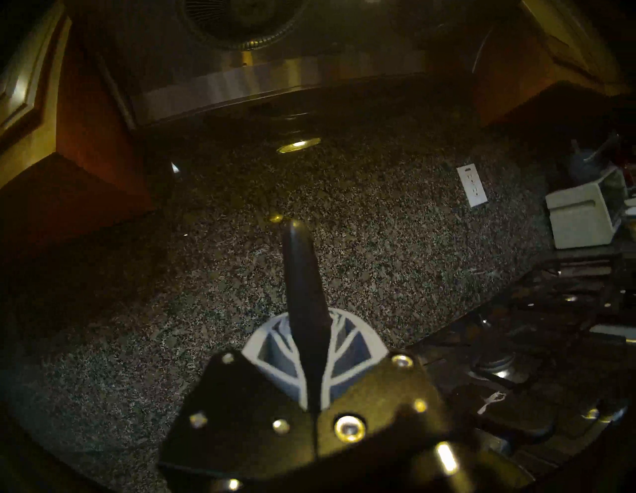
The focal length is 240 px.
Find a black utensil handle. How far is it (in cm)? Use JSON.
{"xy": [303, 275], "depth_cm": 10.8}
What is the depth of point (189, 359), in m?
0.445
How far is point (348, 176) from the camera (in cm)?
54.6
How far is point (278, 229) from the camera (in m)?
0.503
